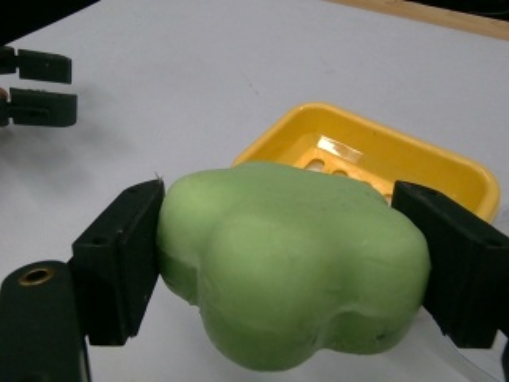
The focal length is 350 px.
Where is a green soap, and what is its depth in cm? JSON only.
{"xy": [296, 258], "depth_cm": 6.4}
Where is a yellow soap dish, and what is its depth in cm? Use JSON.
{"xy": [322, 139], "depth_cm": 23.7}
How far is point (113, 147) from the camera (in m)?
0.28
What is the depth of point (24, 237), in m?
0.23
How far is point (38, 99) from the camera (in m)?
0.23
